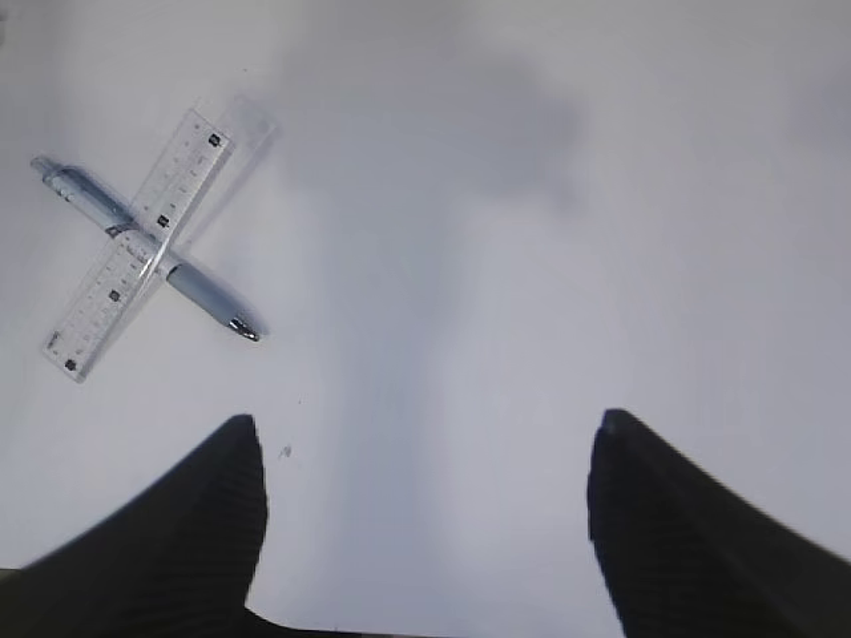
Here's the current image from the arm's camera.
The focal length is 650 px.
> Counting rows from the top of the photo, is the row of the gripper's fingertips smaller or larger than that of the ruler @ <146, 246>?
larger
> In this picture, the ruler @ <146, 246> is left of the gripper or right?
left
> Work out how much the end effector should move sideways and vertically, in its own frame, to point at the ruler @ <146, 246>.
135 millimeters left / 43 millimeters down
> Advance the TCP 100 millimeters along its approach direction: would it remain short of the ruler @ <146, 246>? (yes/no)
yes
